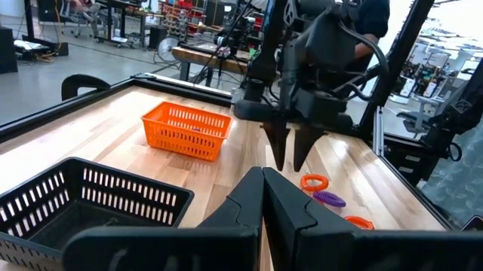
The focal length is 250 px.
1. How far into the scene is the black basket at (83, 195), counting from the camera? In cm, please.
Estimated at 29 centimetres.
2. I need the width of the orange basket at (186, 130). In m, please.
roughly 0.14 metres
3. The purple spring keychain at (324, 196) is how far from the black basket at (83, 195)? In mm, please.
Just about 347 millimetres.
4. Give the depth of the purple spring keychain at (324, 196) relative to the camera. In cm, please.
Estimated at 40 centimetres.
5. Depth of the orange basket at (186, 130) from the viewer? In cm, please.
42 centimetres, roughly.
